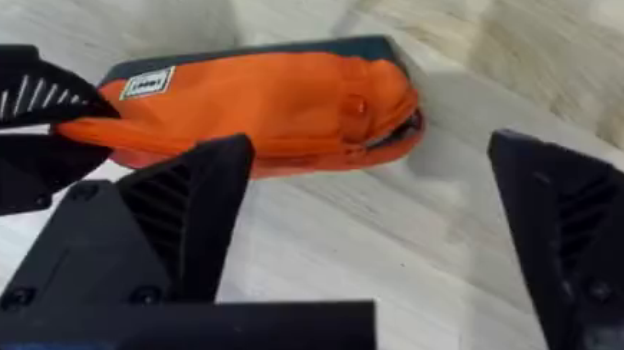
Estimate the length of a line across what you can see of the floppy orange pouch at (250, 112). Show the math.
Physical size ≈ 20.2 cm
Opposite edges: (59, 131), (418, 96)
Apparent size = √((418 - 59)² + (131 - 96)²) = 361 px
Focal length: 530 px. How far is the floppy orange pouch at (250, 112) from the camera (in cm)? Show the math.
Depth = focal length × physical size / apparent size = 530 × 20.2 / 361 = 29.7 cm
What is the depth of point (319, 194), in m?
0.383
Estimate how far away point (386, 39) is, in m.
0.348
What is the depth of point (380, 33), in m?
0.349
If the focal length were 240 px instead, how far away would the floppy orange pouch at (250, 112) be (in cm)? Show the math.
Depth = focal length × physical size / apparent size = 240 × 20.2 / 361 = 13.4 cm
